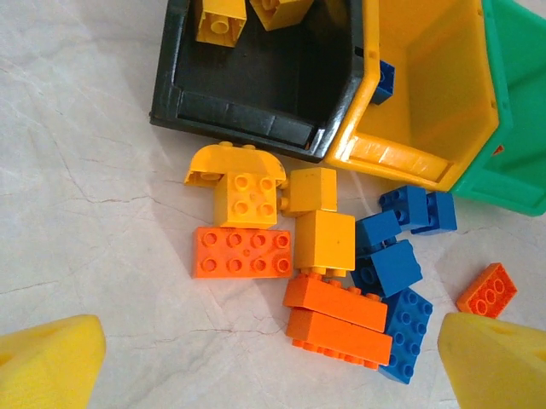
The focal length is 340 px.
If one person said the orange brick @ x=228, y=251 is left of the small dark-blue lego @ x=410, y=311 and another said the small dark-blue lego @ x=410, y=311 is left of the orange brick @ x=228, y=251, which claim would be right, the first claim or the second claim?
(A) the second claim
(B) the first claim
(B) the first claim
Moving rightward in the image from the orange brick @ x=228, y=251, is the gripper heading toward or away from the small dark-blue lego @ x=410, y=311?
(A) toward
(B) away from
(A) toward
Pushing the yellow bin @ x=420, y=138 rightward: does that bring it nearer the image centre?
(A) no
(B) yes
(A) no
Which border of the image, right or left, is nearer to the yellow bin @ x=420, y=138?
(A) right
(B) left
(A) right
